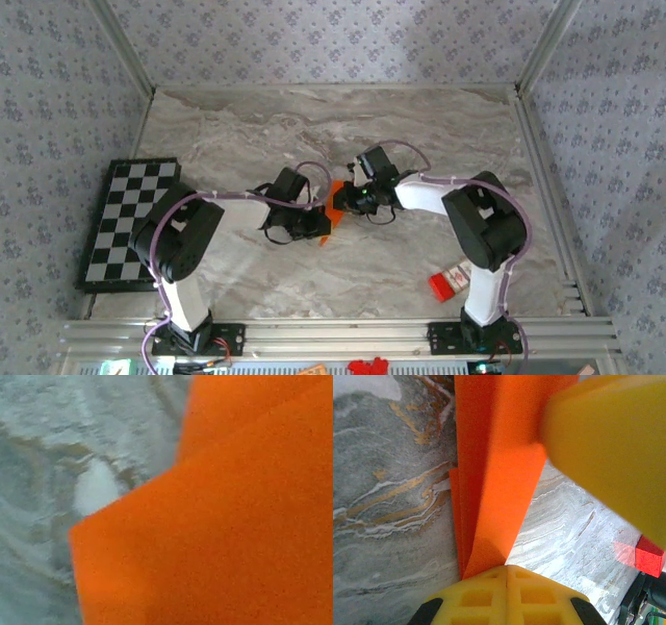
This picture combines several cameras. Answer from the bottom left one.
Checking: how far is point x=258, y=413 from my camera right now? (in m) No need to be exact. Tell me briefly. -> Point x=258, y=413 is at a depth of 0.09 m.
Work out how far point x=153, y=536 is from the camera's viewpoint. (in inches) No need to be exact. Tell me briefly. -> From the viewpoint of this photo, point x=153, y=536 is 4 in away.
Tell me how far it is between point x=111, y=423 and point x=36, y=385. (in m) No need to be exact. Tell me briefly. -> From point x=111, y=423 to point x=36, y=385 it is 0.03 m.
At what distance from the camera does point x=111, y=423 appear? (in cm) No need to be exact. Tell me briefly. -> The camera sees point x=111, y=423 at a depth of 12 cm.
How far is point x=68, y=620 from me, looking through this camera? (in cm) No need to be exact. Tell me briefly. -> Point x=68, y=620 lies at roughly 15 cm from the camera.
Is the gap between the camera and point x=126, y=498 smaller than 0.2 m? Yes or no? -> Yes.
